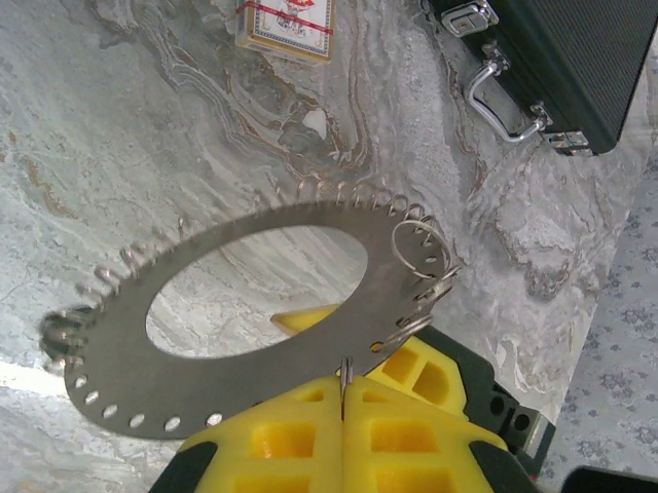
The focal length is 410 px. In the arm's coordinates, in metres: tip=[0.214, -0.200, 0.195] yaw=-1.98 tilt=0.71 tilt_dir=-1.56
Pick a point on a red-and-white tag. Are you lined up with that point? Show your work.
Red-and-white tag: at (286, 23)
Spot straight below the gripper: (148, 266)
Error right in the picture ≈ 0.083 m
Error up in the picture ≈ 0.142 m
Picture right, in the arm's axes = (cos(yaw), sin(yaw)) = (cos(-1.98), sin(-1.98)) = (-0.398, -0.917)
Picture up, in the arm's axes = (-sin(yaw), cos(yaw)) = (0.917, -0.398)
Move = error right × picture right + error up × picture up = 0.083 × (-0.398, -0.917) + 0.142 × (0.917, -0.398) = (0.097, -0.133) m
New position = tip + move = (0.214, -0.200) + (0.097, -0.133) = (0.311, -0.333) m
Distance to move = √(0.097² + (-0.133)²) = 0.165 m
Lined up (within 0.02 m)? 0.165 ≥ 0.02, so no
